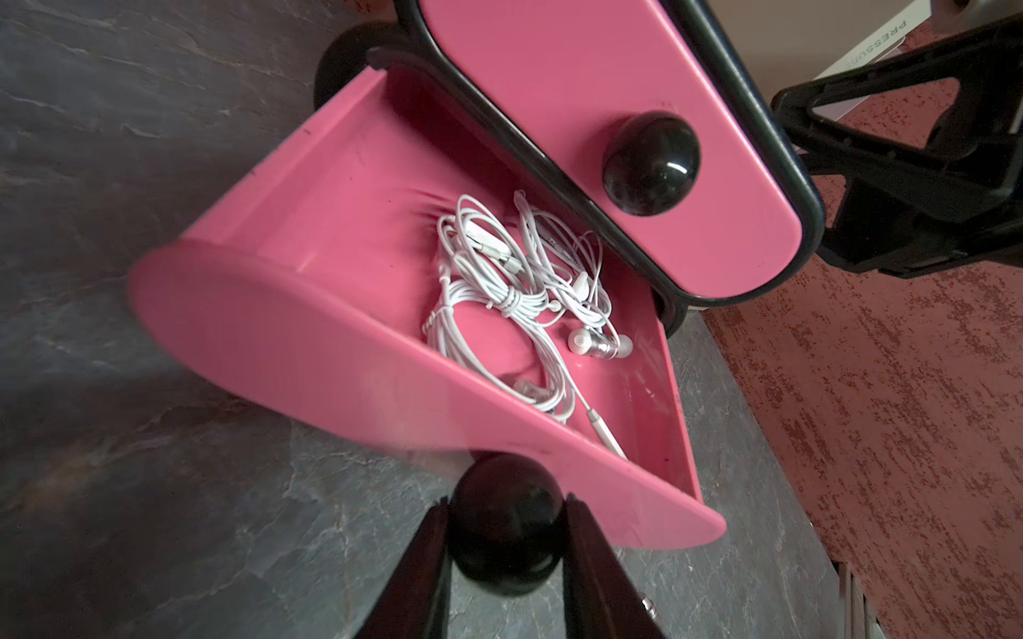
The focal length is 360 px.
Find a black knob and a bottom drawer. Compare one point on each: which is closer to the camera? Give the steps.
Black knob: pixel (651, 158), depth ≈ 11.3 cm
Bottom drawer: pixel (289, 296), depth ≈ 6.7 cm
Compare the depths: 6.7 < 11.3
Answer: bottom drawer
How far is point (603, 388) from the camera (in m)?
0.172
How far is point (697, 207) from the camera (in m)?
0.146
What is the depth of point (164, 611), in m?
0.110
